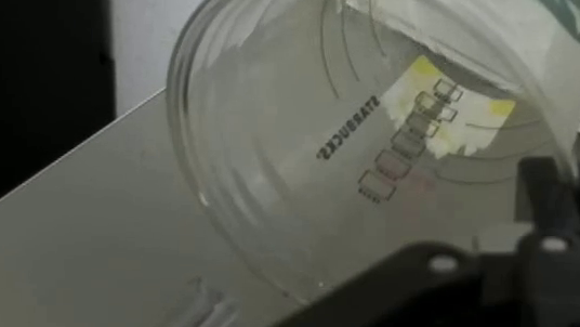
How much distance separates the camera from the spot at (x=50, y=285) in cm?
It's about 23.5 cm away.
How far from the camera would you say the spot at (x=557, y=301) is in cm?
I'd say 10.1 cm.
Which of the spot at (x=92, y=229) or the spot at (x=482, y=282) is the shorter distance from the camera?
the spot at (x=482, y=282)
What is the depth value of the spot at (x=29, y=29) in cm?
It's 44.1 cm away.
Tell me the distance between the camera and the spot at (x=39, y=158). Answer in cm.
Estimated at 51.6 cm.
